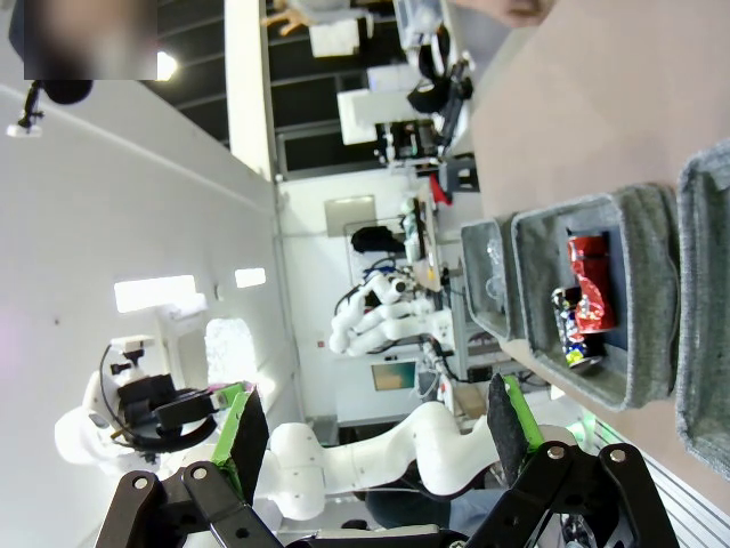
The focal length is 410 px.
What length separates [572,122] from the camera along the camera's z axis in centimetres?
50.6

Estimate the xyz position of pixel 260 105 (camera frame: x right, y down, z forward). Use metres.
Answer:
(-1.429, -2.497, 5.376)

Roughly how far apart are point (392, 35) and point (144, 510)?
6.15 meters

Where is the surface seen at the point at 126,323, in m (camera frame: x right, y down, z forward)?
(-1.378, 0.229, 2.162)

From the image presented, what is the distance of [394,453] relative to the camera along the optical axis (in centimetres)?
90.1

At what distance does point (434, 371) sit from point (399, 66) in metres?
3.52

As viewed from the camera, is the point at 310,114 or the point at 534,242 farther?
the point at 310,114

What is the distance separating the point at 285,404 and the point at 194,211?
2.76m

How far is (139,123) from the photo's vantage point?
2.52 metres

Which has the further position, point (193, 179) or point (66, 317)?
point (193, 179)

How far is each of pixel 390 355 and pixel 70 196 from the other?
247.5cm

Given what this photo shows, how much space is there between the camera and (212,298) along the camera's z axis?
3.48m

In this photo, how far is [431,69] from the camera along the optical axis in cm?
160.4

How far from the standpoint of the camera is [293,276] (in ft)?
19.32

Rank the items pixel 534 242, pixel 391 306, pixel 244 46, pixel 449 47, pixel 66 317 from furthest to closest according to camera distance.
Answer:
pixel 244 46 > pixel 391 306 > pixel 66 317 > pixel 449 47 > pixel 534 242

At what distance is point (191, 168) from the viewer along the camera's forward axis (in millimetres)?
3369

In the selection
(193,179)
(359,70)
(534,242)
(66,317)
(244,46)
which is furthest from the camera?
(359,70)

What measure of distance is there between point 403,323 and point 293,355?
3712mm

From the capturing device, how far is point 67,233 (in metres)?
1.73

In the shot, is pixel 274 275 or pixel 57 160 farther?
pixel 274 275

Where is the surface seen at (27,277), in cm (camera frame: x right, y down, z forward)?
(-146.6, -2.8, 141.0)

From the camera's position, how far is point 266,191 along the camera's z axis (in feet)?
18.91

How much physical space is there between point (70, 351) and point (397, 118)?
4167 mm
